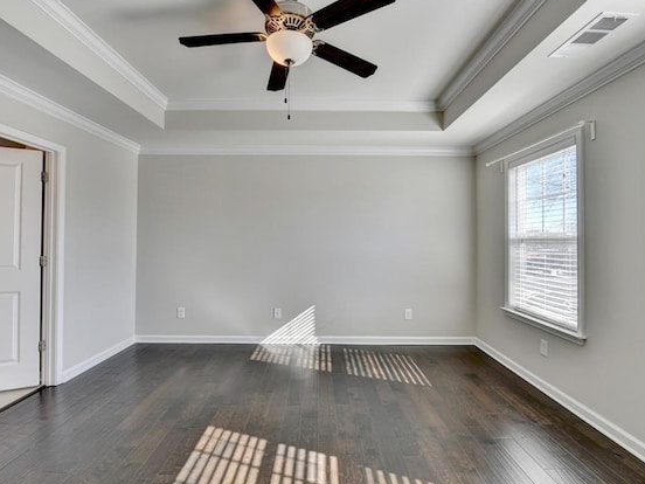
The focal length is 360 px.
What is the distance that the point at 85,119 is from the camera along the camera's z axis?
11.3 feet

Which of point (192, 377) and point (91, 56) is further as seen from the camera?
point (192, 377)

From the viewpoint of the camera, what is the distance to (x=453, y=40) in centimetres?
258

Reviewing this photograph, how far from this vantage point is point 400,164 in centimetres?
438

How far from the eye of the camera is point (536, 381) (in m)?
3.05

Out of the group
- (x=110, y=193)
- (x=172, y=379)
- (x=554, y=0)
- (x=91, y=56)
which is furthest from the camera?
(x=110, y=193)

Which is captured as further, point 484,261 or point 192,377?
point 484,261

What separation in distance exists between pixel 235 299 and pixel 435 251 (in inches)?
100.0

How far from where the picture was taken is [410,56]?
111 inches

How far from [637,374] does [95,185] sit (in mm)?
4702

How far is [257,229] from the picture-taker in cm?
444

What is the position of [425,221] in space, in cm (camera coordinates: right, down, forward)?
(129, -25, 438)

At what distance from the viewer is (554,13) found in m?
1.88

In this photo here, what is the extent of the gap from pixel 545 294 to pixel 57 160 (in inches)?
172

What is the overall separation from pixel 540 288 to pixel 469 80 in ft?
6.22

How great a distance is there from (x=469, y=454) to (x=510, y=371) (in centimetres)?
165

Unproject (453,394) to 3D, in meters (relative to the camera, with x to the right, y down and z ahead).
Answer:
(1.11, 1.28, 2.96)

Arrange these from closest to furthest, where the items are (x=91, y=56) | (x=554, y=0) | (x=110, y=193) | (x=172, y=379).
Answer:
(x=554, y=0) < (x=91, y=56) < (x=172, y=379) < (x=110, y=193)

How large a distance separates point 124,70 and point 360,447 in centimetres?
336

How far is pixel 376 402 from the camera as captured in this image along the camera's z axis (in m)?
2.81

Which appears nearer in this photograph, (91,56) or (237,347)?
(91,56)

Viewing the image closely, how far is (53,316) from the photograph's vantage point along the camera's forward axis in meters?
3.21

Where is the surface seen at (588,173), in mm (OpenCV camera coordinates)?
(1890, -486, 2461)
